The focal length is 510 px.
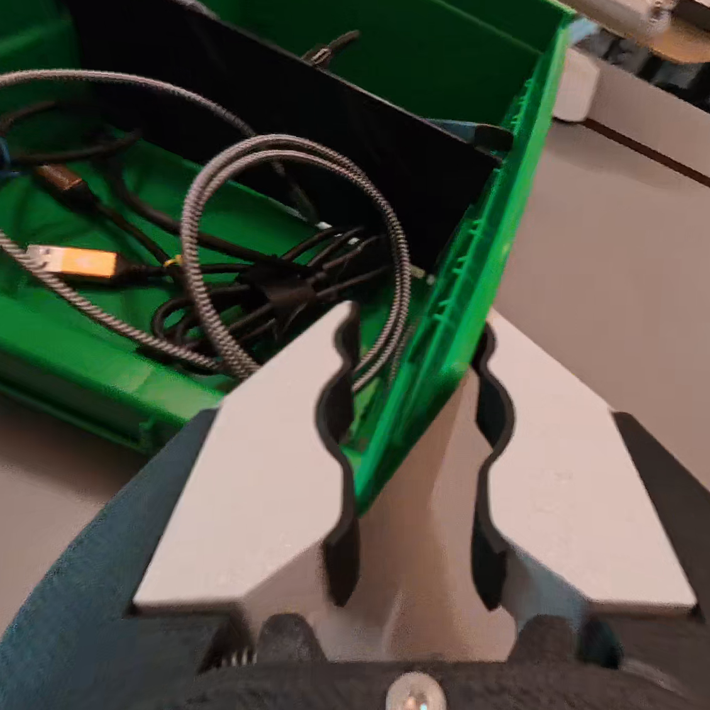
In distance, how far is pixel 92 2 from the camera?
0.731 ft

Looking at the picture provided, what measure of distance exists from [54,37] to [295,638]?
27.0 centimetres

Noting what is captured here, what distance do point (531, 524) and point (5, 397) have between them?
18.8 centimetres

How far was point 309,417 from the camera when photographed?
0.304ft

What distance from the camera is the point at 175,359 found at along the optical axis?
180mm

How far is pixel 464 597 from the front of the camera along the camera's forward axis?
7.20 inches

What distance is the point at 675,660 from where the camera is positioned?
0.053m

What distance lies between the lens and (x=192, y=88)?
0.232 m

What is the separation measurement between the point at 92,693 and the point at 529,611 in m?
0.053

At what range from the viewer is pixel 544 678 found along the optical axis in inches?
1.96

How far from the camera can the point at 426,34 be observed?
294 millimetres

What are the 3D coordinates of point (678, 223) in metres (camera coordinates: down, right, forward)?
(-0.104, 0.258, 0.370)

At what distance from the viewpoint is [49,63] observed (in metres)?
0.238

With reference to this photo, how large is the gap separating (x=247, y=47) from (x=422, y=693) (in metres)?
0.227

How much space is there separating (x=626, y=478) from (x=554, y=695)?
3.7cm

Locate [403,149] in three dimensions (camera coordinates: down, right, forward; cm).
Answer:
(-8.6, 2.2, 21.0)

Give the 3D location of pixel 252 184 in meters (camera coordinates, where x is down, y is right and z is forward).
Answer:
(-0.084, -0.047, 0.257)
